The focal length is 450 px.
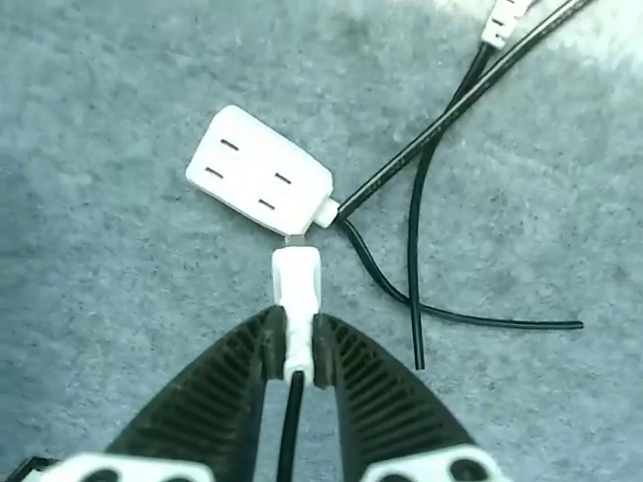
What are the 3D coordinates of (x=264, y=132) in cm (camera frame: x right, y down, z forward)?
(-2.5, -4.0, 16.5)

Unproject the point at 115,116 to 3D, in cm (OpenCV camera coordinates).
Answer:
(-8.4, -4.8, 17.5)

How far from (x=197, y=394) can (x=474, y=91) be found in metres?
0.137

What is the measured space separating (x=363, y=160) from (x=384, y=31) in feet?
0.152

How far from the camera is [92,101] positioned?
0.174 metres

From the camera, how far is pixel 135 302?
205 millimetres

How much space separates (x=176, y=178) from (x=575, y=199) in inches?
6.35

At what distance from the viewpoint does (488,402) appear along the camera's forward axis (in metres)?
0.221

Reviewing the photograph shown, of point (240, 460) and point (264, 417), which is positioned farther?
point (264, 417)

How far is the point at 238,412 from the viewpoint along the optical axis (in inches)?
3.49

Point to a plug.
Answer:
(298, 286)

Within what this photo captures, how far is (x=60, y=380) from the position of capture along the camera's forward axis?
8.66 inches

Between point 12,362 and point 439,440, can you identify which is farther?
point 12,362

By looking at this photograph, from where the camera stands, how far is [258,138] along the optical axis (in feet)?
0.533

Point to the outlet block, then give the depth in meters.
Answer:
(259, 170), 0.165 meters

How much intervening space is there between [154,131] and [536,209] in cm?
15.5

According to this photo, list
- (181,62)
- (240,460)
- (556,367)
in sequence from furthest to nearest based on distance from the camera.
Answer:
(556,367)
(181,62)
(240,460)

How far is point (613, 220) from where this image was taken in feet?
0.611

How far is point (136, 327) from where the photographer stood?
20.9cm
